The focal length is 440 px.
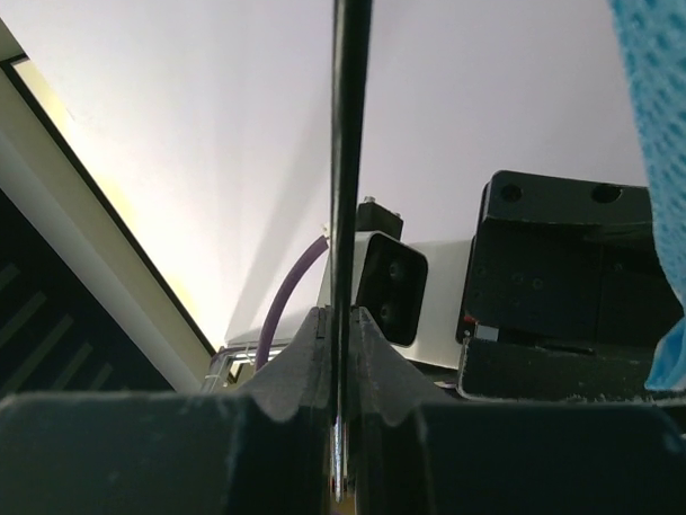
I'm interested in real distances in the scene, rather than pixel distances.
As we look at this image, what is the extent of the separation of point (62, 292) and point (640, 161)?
205.5 cm

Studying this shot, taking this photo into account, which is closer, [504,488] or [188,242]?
[504,488]

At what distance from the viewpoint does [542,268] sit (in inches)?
6.84

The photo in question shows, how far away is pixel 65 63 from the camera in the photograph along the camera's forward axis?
63.3 cm

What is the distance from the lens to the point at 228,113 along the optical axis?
636mm

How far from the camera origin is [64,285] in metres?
1.874

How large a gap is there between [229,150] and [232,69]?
125 millimetres

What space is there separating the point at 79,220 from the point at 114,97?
4.344 feet

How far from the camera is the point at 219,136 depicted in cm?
66.4

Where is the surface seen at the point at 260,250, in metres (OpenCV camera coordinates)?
(-0.150, -0.012, 0.803)

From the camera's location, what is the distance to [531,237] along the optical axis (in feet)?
0.582

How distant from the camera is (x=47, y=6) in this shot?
1.917 feet

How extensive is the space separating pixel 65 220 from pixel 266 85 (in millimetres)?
1493

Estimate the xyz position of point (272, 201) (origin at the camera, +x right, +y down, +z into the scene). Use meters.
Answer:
(-0.117, -0.093, 0.726)

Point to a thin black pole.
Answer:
(352,152)

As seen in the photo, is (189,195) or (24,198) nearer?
(189,195)

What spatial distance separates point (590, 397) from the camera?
0.469ft

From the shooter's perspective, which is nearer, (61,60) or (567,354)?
(567,354)
